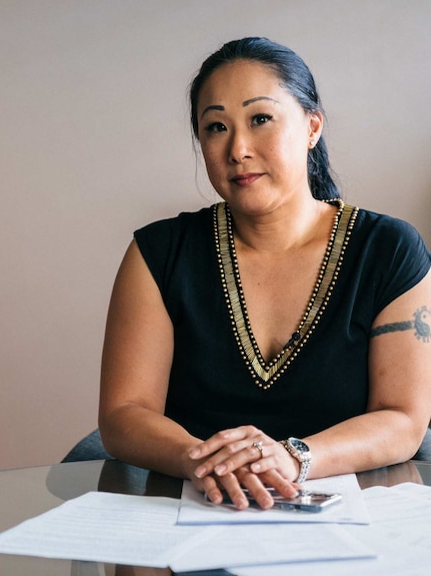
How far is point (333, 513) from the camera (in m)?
1.280
